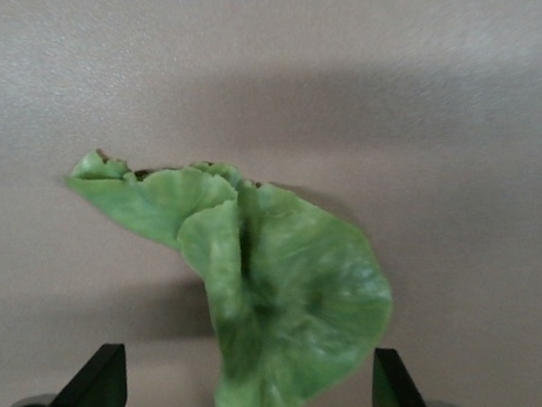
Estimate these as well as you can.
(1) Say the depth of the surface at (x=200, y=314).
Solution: approximately 19.8 centimeters
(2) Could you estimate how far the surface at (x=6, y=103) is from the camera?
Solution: approximately 17.1 centimeters
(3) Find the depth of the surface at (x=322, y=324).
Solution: approximately 18.8 centimeters
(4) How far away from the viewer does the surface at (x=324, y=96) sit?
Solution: approximately 18.1 centimeters
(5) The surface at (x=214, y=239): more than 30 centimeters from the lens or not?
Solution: no
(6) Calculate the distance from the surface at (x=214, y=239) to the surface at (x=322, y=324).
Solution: approximately 5.8 centimeters
